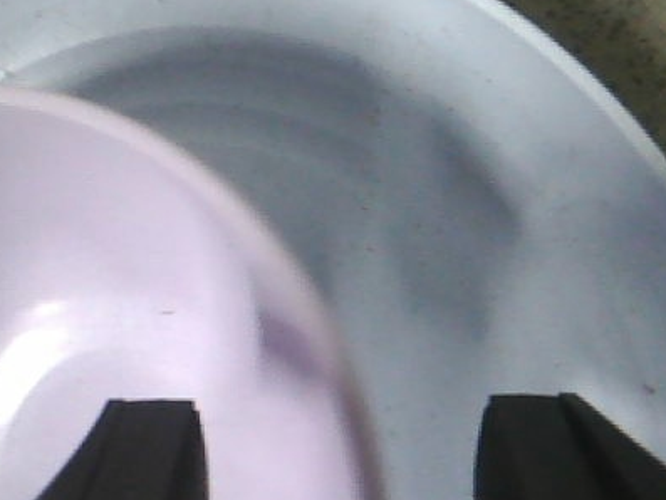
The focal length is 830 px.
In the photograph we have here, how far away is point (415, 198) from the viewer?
161 mm

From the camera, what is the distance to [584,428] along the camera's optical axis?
0.10 metres

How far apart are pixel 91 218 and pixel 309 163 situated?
1.75 inches

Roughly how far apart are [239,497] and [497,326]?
2.27 inches

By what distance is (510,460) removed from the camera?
0.317 feet

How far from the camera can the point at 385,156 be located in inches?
6.35

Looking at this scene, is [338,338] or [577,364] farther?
[577,364]

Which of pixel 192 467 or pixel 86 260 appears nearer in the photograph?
pixel 192 467

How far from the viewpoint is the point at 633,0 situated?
16.2 cm

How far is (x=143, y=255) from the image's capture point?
0.15m

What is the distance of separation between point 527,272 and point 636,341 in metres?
0.02

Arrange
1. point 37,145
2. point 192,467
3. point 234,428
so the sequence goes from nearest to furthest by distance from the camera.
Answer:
point 192,467 → point 37,145 → point 234,428

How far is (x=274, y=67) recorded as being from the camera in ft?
0.54

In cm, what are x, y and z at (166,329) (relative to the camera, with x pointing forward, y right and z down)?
(16.0, -3.2, 1.5)

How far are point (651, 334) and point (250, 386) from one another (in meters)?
0.07

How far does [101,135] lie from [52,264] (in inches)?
1.85

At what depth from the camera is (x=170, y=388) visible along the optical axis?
0.521 ft

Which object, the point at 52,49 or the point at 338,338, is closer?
the point at 338,338

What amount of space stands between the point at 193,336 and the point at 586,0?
10.1cm

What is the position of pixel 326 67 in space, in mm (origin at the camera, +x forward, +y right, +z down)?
(158, -1, -35)

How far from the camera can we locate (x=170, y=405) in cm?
10.6

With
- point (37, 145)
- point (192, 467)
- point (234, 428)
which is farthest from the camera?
point (234, 428)

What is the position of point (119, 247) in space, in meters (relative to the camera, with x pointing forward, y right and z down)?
(0.152, -0.039, 0.000)
